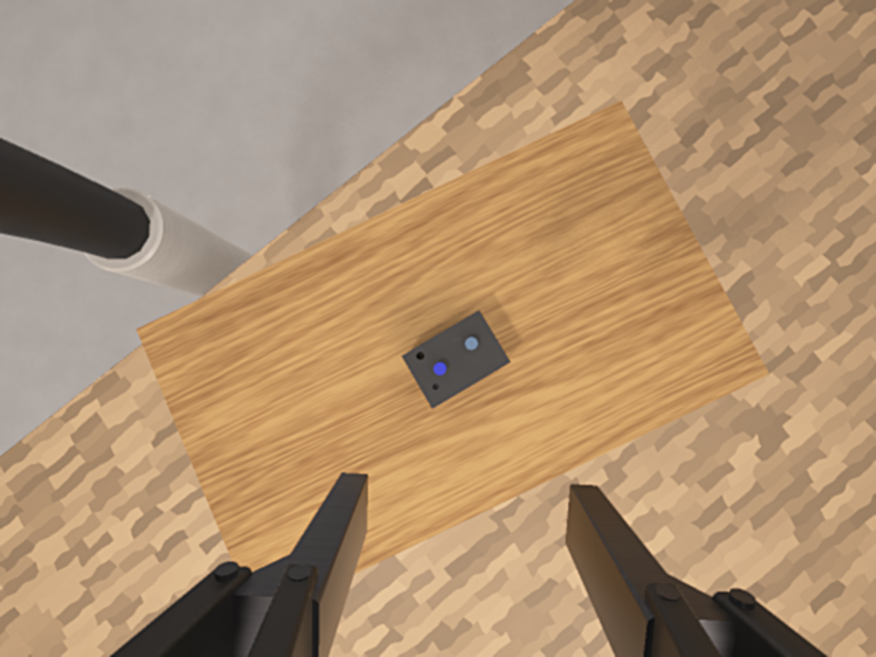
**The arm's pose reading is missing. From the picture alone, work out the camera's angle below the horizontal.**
approx. 85 deg

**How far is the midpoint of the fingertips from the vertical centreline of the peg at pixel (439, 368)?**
approx. 46 mm

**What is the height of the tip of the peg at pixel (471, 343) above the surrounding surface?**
approx. 9 mm

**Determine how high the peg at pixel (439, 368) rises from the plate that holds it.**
approx. 10 mm

